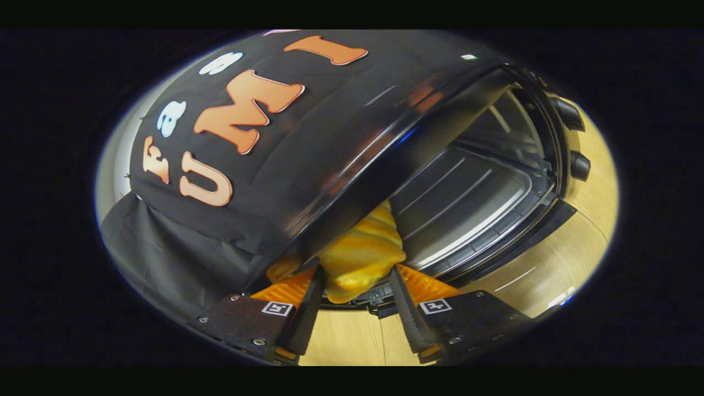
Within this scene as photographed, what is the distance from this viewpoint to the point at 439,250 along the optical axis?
14.1 cm

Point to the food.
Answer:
[361,256]

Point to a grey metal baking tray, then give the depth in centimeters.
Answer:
(462,203), 14.5 centimeters

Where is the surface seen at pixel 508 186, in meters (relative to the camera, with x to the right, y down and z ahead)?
(0.125, -0.018, 0.108)

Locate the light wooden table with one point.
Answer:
[555,264]

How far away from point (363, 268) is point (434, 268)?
0.073 metres

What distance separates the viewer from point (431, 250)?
0.146 m

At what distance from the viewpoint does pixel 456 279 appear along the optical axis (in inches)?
5.76

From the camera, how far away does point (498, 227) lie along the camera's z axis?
11.4 centimetres

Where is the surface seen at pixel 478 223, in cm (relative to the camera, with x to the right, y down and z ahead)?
(10.0, 1.7, 12.2)

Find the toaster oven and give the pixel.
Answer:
(418, 159)

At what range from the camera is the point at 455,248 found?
0.441 ft

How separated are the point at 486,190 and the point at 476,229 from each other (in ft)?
0.136

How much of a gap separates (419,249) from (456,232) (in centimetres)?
3.9

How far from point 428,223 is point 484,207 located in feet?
0.196

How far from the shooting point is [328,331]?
0.263 metres

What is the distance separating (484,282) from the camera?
0.445 ft

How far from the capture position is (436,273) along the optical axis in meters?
0.144
